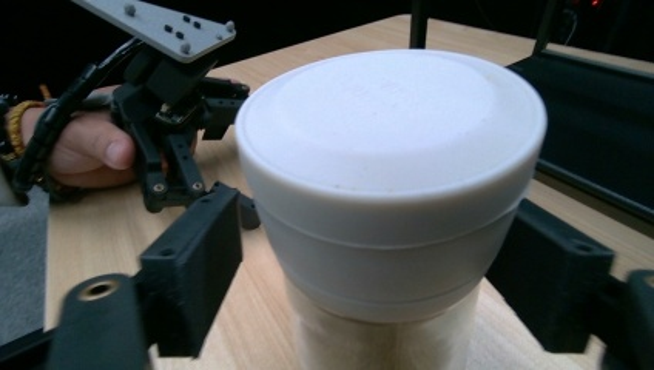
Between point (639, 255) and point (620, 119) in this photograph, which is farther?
point (620, 119)

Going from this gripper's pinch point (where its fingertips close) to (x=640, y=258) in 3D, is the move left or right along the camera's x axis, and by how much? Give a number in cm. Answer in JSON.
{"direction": "right", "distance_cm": 13.6}

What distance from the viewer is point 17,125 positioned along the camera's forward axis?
0.220 m

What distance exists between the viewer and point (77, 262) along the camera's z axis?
19.8 centimetres

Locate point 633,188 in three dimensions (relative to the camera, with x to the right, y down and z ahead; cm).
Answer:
(16.9, 0.2, 18.3)

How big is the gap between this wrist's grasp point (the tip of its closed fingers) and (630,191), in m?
0.171

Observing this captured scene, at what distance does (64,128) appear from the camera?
209mm

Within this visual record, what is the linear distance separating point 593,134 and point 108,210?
337mm

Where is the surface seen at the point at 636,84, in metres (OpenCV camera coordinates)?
(0.262, -0.085, 0.282)

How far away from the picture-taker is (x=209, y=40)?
19.6 centimetres

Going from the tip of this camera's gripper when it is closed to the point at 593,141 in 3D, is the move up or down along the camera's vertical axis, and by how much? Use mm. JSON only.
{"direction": "up", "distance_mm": 36}

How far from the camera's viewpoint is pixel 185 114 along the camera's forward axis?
0.213 metres

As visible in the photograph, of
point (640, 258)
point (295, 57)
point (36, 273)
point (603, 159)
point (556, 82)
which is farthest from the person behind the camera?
point (36, 273)

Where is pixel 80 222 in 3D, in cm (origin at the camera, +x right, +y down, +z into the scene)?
(-16.5, 2.6, 22.4)

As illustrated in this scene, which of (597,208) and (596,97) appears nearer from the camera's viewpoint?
(597,208)

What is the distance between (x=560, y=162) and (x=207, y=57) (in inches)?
8.87

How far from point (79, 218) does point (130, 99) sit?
95 millimetres

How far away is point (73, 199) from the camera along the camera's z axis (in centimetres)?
24.3

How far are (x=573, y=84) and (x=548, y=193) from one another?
0.515ft

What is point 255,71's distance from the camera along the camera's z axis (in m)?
0.369

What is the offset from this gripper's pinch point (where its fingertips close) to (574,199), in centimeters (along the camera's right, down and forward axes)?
(13.2, 0.2, 7.7)

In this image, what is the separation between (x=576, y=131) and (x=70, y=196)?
0.362 meters

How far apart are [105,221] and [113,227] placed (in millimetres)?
10

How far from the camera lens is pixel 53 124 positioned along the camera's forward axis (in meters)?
0.205

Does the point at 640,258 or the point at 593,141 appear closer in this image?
the point at 640,258

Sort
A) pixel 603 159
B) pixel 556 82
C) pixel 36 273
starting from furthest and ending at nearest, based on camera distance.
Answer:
1. pixel 36 273
2. pixel 556 82
3. pixel 603 159

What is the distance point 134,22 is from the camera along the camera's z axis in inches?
7.07
